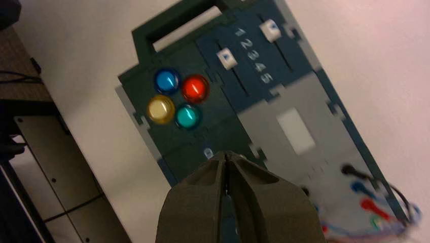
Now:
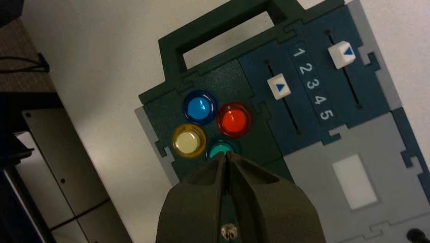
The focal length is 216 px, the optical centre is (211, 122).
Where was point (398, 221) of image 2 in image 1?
[333, 160]
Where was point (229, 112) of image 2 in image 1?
[191, 82]
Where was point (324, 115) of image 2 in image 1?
[265, 78]
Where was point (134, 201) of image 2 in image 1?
[121, 183]
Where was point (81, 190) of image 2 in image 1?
[72, 189]
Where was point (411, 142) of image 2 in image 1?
[332, 94]
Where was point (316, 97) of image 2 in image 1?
[256, 64]
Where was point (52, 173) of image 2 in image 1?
[44, 173]
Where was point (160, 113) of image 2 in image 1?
[136, 89]
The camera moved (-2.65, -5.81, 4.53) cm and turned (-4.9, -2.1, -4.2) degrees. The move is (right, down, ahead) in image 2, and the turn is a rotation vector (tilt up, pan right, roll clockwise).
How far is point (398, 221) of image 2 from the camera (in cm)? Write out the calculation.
Same point in image 1: (333, 160)
Lens distortion: small
Corrected for the turn = (333, 160) rotated by (4.9, 2.1, 4.2) degrees = (339, 151)
Parallax in y = 151 - 221 = -70 px
Pixels from centre = 151 - 122 = 29 px
Depth = (focal length × move down - pixels from centre × move ahead) / parallax = (216 × (-5.81) - 29 × 4.53) / (-70) = (-1254.96 - 131.37) / (-70) = -1386.33 / (-70) = 19.8 cm
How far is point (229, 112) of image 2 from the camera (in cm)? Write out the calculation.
Same point in image 1: (191, 82)
Lens distortion: small
Corrected for the turn = (191, 82) rotated by (4.9, 2.1, 4.2) degrees = (202, 62)
Parallax in y = 62 - 112 = -50 px
Pixels from centre = 62 - 122 = -60 px
Depth = (focal length × move down - pixels from centre × move ahead) / parallax = (216 × (-5.81) - (-60) × 4.53) / (-50) = (-1254.96 - (-271.8)) / (-50) = -983.16 / (-50) = 19.7 cm
